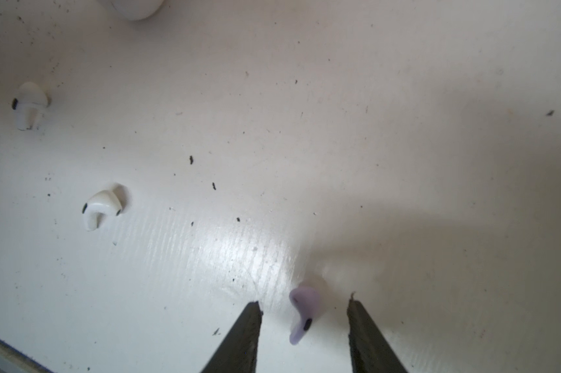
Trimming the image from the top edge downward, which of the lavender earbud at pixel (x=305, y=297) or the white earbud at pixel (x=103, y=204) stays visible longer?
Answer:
the lavender earbud
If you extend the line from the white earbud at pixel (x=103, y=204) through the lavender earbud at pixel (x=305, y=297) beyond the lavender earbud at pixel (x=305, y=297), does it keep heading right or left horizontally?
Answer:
right
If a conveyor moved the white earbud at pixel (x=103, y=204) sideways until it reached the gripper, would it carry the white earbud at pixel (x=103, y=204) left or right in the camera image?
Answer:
right
